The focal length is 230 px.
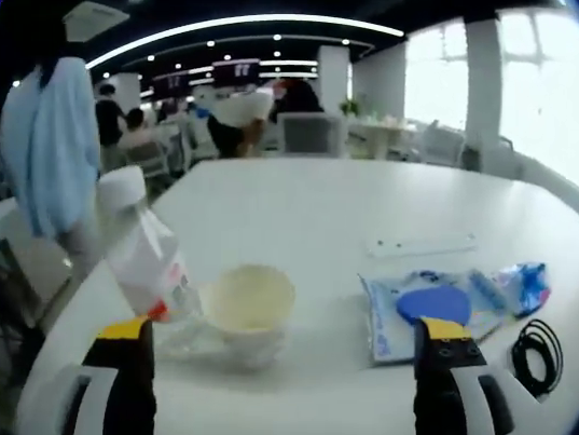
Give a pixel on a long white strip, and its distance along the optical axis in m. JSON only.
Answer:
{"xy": [422, 245], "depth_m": 0.340}

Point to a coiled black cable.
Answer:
(537, 356)

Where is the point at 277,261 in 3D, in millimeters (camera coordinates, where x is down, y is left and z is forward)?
(60, 16, 310)

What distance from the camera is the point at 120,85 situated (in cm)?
339.6

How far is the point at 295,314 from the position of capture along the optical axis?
229 mm

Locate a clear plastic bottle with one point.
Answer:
(143, 247)

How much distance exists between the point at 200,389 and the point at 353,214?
0.385 metres

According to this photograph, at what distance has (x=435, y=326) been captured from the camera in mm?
77

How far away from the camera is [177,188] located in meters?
0.579

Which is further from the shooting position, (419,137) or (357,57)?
(357,57)

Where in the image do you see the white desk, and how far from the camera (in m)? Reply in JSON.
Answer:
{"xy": [359, 215], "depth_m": 0.432}

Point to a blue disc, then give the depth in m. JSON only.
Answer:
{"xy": [426, 309], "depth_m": 0.209}

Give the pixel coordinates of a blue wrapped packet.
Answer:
[521, 285]

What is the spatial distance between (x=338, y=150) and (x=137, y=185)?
1629mm

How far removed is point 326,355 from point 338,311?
58 mm

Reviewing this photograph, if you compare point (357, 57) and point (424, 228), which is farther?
point (357, 57)

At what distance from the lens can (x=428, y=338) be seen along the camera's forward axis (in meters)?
0.070

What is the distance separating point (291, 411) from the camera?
0.438ft

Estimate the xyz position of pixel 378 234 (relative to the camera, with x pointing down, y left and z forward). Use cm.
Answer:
(2.9, -15.3, 37.0)

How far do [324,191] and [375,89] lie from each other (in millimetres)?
5391

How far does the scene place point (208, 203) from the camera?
483mm

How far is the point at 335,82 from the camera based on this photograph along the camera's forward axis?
461.3 cm
